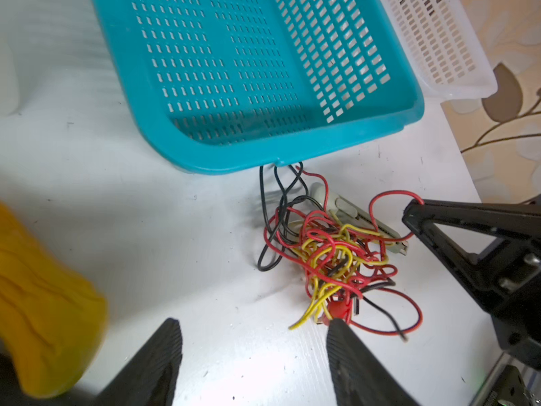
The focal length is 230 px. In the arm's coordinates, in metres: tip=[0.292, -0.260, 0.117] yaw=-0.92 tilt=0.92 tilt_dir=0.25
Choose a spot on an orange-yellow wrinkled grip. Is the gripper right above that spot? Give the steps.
Orange-yellow wrinkled grip: at (0, 281)
Spot straight below the gripper: (193, 314)
Gap right in the picture ≈ -0.104 m
Gap up in the picture ≈ 0.020 m
Picture right, in the arm's axes = (cos(yaw), sin(yaw)) = (cos(-0.92), sin(-0.92)) = (0.606, -0.796)
Picture up, in the arm's axes = (-sin(yaw), cos(yaw)) = (0.796, 0.606)
Move = gap right · picture right + gap up · picture up = -0.104 · (0.606, -0.796) + 0.020 · (0.796, 0.606) = (-0.047, 0.095) m
Goal = tip + move = (0.292, -0.260) + (-0.047, 0.095) = (0.245, -0.165) m
Length of the move = √((-0.047)² + 0.095²) = 0.106 m
Lined up (within 0.02 m)? 0.106 ≥ 0.02, so no
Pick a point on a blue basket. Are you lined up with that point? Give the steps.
Blue basket: at (257, 82)
Spot straight below the gripper: (193, 314)
Gap right in the picture ≈ 0.051 m
Gap up in the picture ≈ 0.233 m
Picture right, in the arm's axes = (cos(yaw), sin(yaw)) = (cos(-0.92), sin(-0.92)) = (0.606, -0.796)
Picture up, in the arm's axes = (-sin(yaw), cos(yaw)) = (0.796, 0.606)
Move = gap right · picture right + gap up · picture up = 0.051 · (0.606, -0.796) + 0.233 · (0.796, 0.606) = (0.216, 0.101) m
Goal = tip + move = (0.292, -0.260) + (0.216, 0.101) = (0.508, -0.159) m
Length of the move = √(0.216² + 0.101²) = 0.238 m
Lined up (within 0.02 m)? 0.238 ≥ 0.02, so no
